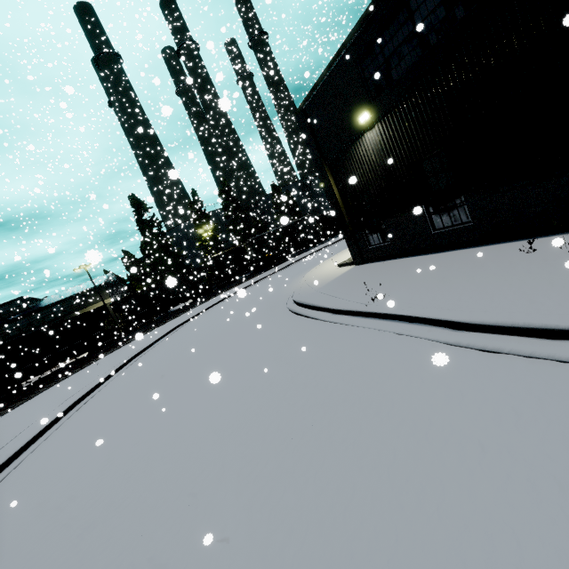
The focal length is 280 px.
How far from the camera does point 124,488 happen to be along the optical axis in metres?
5.00

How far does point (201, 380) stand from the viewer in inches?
342

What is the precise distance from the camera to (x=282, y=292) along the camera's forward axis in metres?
17.9

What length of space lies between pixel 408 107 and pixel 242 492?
10.8 meters

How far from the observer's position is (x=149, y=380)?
1112 cm

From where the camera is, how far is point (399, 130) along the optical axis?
9.51m

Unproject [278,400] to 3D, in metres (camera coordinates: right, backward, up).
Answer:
(-0.11, -5.62, -2.29)

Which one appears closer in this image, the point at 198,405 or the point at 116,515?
the point at 116,515

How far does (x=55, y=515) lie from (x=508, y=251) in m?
11.3

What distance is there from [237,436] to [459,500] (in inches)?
139

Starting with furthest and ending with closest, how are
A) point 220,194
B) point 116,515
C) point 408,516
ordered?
point 220,194 > point 116,515 > point 408,516

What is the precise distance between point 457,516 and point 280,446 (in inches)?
95.9

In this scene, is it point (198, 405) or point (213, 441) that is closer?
point (213, 441)

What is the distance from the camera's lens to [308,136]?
13.3 m

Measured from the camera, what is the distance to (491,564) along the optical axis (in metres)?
2.10

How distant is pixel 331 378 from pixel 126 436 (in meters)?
5.42

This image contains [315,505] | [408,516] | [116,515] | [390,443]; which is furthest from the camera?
[116,515]

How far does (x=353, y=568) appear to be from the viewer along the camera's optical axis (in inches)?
96.3

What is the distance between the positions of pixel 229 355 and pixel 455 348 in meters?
7.12

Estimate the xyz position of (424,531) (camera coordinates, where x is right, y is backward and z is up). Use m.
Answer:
(1.22, -2.48, -2.15)

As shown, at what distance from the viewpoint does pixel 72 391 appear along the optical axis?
14438 millimetres

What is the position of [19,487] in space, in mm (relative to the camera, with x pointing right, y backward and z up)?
(-6406, -6867, -4904)
